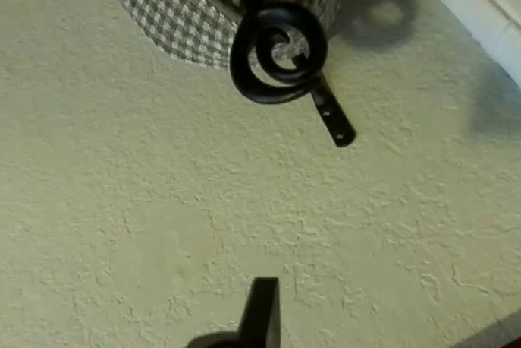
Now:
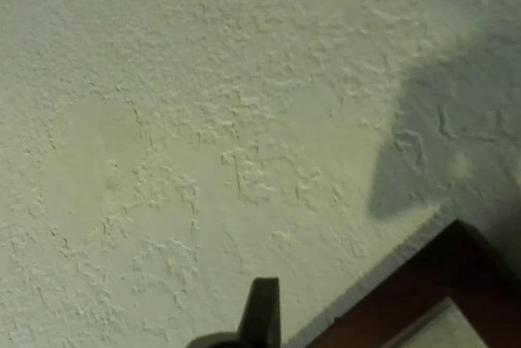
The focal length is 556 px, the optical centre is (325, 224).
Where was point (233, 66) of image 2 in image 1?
[300, 202]
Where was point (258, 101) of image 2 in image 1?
[318, 232]
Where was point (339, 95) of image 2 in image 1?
[381, 240]
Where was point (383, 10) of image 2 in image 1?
[418, 190]
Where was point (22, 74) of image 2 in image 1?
[104, 166]
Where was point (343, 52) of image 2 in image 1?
[387, 211]
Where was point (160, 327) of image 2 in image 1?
out of view
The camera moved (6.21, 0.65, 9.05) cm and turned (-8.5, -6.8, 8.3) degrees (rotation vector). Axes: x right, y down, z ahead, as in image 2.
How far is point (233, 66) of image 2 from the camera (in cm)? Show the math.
Same point in image 1: (300, 202)
Lens distortion: small
Without the rotation = (300, 202) rotated by (8.5, 6.8, -8.3) degrees = (357, 117)
Disparity in x = 357 - 233 = 124 px
Pixels from centre = 357 - 325 = 32 px
Depth = (focal length × move right - pixels from centre × move ahead) / disparity = (556 × 6.21 - 32 × 9.05) / 124 = (3452.76 - 289.6) / 124 = 3163.16 / 124 = 25.5 cm
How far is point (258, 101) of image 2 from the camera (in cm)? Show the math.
Same point in image 1: (318, 232)
Lens distortion: small
Without the rotation = (318, 232) rotated by (8.5, 6.8, -8.3) degrees = (380, 145)
Disparity in x = 380 - 258 = 122 px
Pixels from centre = 380 - 325 = 55 px
Depth = (focal length × move right - pixels from centre × move ahead) / disparity = (556 × 6.21 - 55 × 9.05) / 122 = (3452.76 - 497.75) / 122 = 2955.01 / 122 = 24.2 cm
